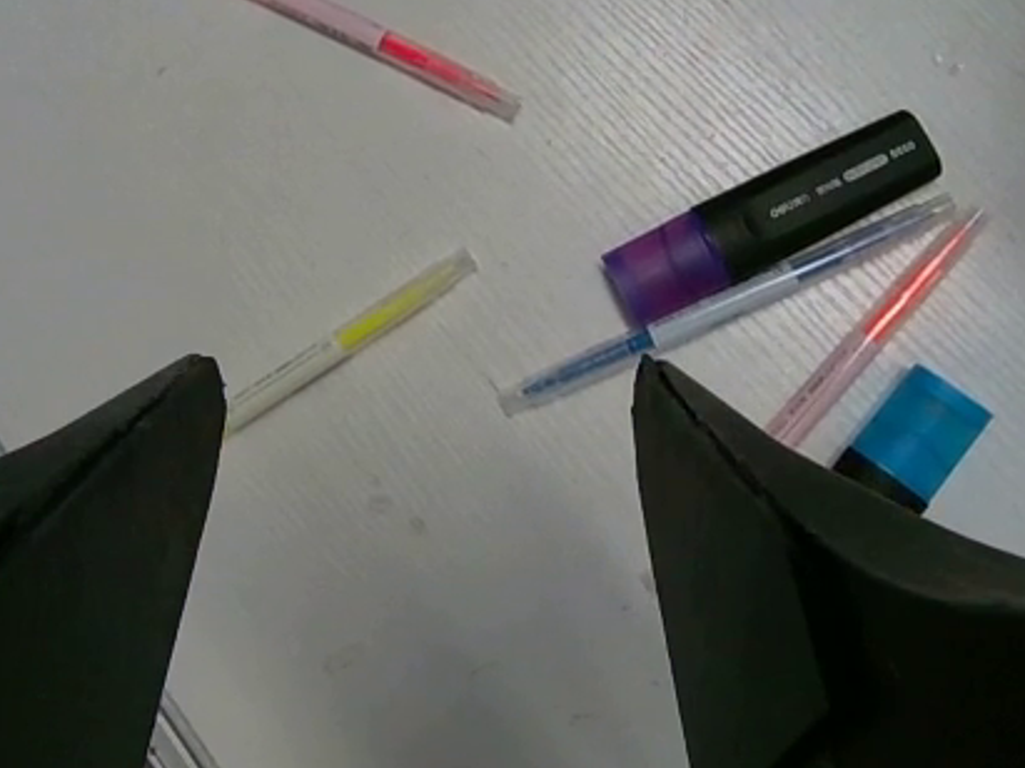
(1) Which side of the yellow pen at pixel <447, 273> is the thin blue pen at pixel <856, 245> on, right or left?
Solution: right
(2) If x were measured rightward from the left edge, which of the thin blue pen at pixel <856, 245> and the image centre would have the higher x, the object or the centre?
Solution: the object
